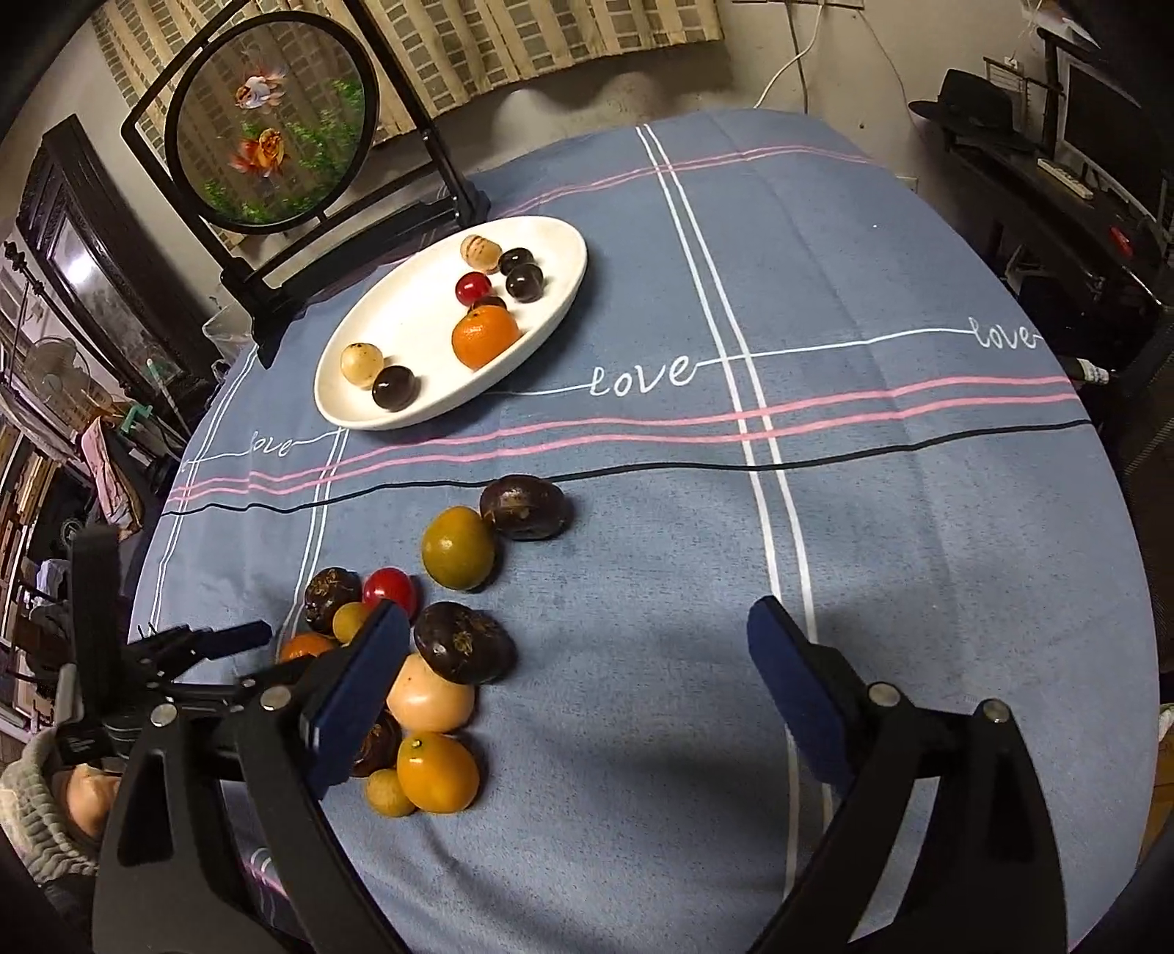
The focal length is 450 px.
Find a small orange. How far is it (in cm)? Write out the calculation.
Location: (486, 329)
Edges: (455, 354), (510, 314)
Size in the image = sqrt((510 - 455)^2 + (354 - 314)^2) = 68 px
Actual size ≈ 4.5 cm
Distance from the camera = focal length * actual size / size in the image = 450 * 4.5 / 68 = 29.8 cm
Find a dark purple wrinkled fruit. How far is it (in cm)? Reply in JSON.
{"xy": [462, 643], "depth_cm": 17.9}
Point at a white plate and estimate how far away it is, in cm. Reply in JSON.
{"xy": [409, 312], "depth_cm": 39.6}
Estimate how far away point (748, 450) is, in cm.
21.4
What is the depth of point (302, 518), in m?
0.31
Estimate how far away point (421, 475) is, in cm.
28.5
